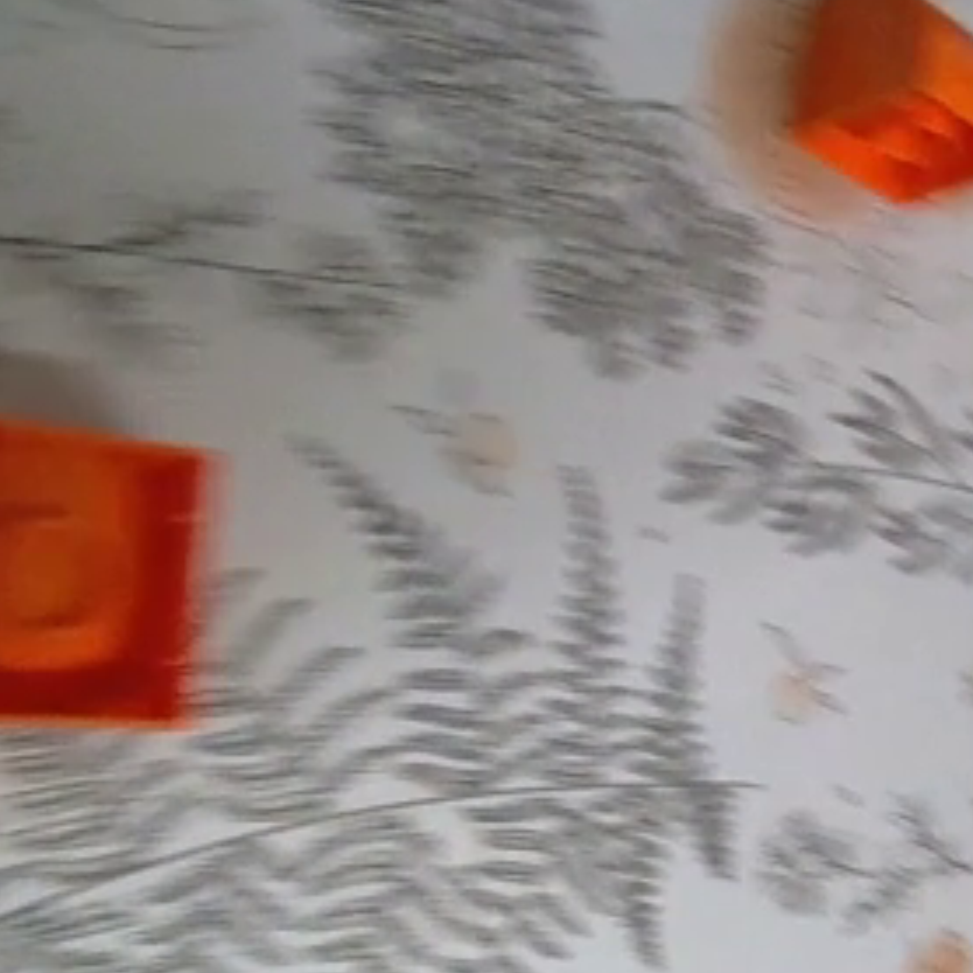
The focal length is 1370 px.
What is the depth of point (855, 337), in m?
0.248
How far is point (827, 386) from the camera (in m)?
0.243
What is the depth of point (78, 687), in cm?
14.8
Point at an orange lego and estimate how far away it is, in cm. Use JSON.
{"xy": [40, 544], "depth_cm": 14.4}
